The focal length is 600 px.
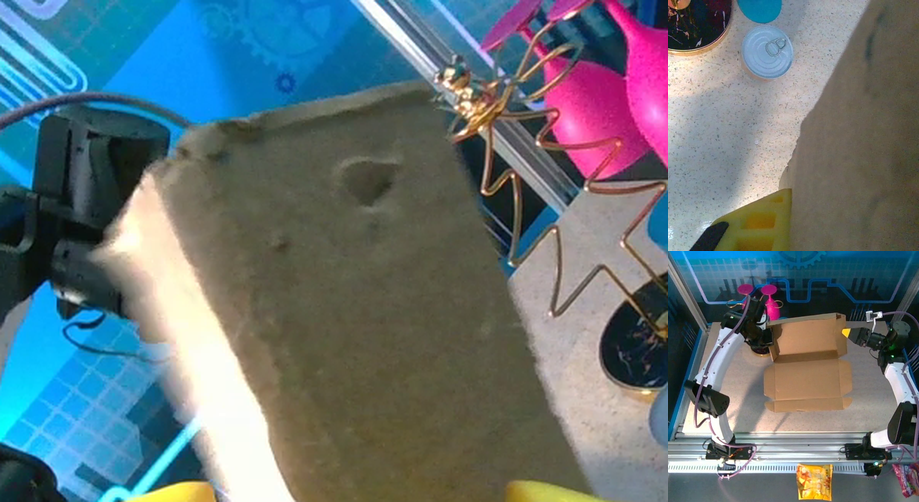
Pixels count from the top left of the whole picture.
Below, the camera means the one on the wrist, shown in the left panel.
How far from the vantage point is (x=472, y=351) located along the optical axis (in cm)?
9.6

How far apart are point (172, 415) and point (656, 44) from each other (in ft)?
2.46

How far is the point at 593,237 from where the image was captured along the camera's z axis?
0.78 metres

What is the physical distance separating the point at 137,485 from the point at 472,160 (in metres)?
0.70

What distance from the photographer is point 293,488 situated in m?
0.08

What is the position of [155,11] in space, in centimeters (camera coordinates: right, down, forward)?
(-23.7, -31.6, 82.0)

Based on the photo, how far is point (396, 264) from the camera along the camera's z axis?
92 millimetres

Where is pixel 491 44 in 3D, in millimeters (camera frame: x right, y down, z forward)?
(139, -182, 537)

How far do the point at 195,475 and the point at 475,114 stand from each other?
684 mm

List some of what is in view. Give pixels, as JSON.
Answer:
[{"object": "gold wire stand", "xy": [576, 206]}]

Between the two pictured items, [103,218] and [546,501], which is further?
[103,218]

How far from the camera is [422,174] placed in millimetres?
97

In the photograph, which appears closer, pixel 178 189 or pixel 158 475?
pixel 178 189

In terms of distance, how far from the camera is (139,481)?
866mm

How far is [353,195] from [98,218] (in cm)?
30.3

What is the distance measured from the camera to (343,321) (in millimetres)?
86

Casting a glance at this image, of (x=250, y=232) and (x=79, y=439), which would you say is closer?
(x=250, y=232)

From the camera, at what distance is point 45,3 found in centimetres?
79.1
